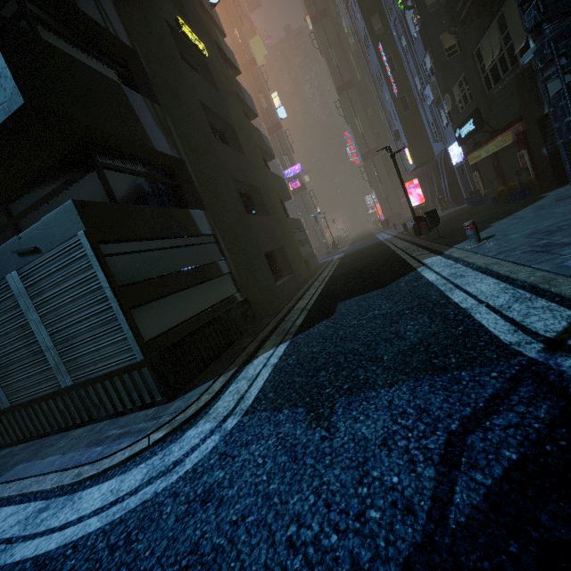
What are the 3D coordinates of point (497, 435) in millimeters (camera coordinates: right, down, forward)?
(1298, 921, 1749)

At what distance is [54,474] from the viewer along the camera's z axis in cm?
380

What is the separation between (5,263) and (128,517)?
496 centimetres

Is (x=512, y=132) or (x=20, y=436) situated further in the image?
(x=512, y=132)

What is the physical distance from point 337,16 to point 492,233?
151 feet

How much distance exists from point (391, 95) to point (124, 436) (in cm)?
2640

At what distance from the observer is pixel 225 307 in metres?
7.23

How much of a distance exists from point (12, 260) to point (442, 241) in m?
10.4

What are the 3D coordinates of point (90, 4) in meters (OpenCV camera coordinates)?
(-4.43, -6.38, 6.49)

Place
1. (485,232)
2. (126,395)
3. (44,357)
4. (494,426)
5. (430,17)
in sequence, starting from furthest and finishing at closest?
(430,17) → (485,232) → (44,357) → (126,395) → (494,426)

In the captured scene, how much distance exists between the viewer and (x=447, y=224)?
496 inches

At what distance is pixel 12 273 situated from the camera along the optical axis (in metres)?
4.90

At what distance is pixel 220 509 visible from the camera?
81.5 inches

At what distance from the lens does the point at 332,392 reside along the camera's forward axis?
119 inches

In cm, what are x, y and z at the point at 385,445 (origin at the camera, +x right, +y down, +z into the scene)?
(71, 114, 203)

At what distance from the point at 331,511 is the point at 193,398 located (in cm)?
318

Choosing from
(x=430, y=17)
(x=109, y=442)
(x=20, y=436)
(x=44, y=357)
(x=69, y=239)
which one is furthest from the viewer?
(x=430, y=17)

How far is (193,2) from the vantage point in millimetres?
14461

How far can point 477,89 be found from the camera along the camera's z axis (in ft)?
42.5

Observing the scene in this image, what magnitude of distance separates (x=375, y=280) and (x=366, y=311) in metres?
2.57

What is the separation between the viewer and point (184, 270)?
6312 mm

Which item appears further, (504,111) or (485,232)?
(504,111)
